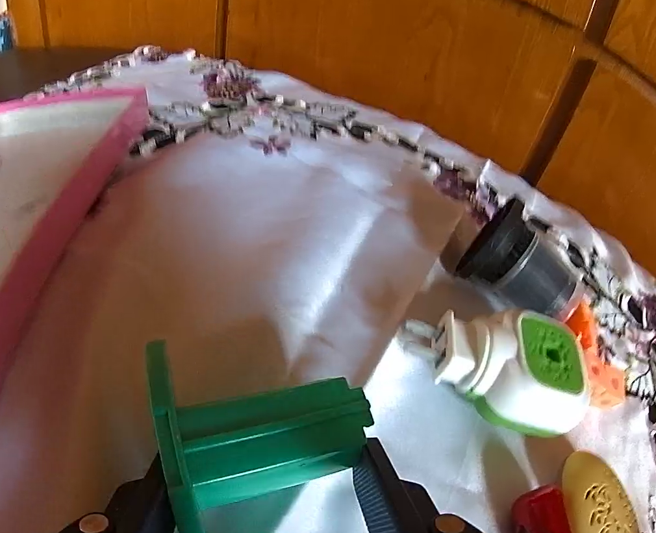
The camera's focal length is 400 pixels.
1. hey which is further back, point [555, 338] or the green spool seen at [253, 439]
point [555, 338]
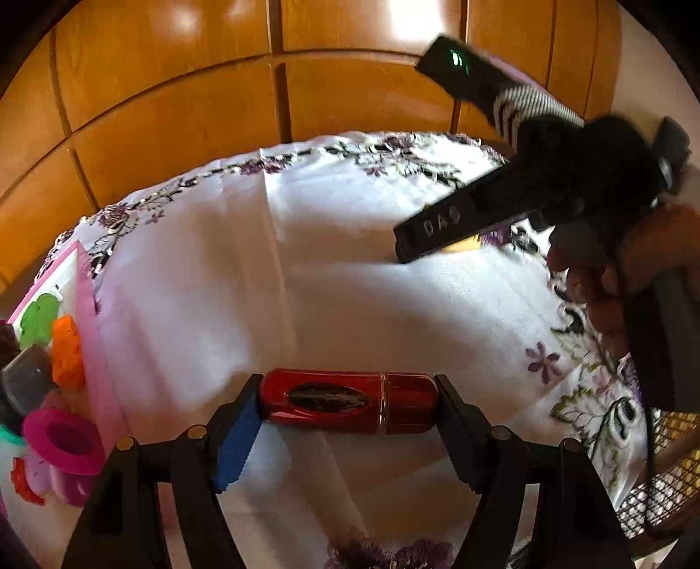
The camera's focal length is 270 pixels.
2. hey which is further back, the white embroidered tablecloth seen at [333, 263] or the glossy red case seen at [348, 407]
the white embroidered tablecloth
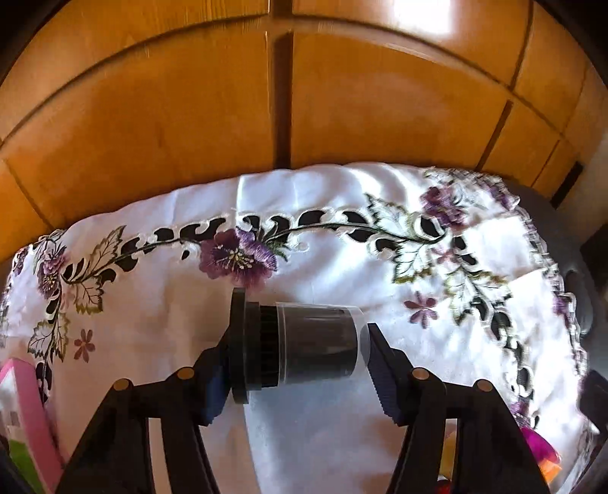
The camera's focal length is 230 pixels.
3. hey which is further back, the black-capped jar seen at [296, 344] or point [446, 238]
point [446, 238]
